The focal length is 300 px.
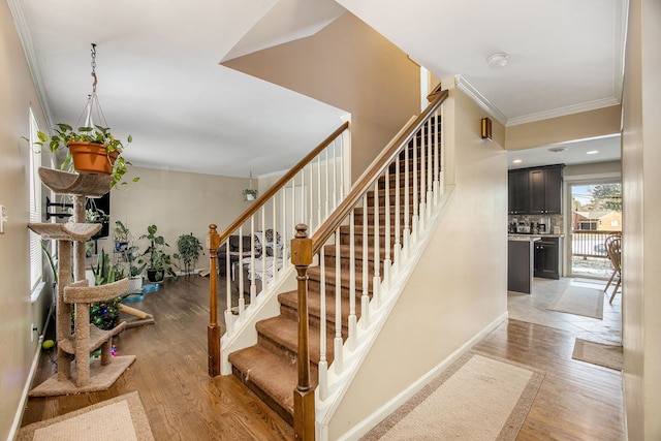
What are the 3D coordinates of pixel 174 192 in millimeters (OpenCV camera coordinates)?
(-3607, -643, 6902)

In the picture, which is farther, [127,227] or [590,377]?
[127,227]

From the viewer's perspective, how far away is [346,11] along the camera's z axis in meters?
3.12

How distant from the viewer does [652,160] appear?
1.02 metres

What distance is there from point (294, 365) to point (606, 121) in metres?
3.70

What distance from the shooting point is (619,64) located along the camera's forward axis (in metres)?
2.25

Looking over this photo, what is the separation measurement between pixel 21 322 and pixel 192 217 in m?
5.50

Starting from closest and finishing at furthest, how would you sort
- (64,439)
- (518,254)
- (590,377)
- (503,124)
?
(64,439) → (590,377) → (503,124) → (518,254)

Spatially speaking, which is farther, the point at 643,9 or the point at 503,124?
the point at 503,124

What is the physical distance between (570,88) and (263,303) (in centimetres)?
332

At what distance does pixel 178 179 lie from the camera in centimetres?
696

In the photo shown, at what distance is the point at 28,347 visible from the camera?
2160 mm

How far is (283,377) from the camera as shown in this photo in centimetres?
199

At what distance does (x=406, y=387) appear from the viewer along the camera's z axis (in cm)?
206

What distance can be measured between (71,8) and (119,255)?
5405 millimetres

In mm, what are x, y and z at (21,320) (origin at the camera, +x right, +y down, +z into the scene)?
(-2000, 648, 1936)

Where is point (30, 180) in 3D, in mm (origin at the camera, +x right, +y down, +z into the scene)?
(-2368, -318, 2363)

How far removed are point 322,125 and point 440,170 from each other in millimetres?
1766

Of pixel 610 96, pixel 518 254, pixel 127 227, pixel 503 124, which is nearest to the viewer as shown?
pixel 610 96

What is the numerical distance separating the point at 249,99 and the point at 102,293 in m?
2.12

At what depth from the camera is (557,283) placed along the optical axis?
5836mm

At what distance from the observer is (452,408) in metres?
1.97

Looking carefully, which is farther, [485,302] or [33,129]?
[485,302]
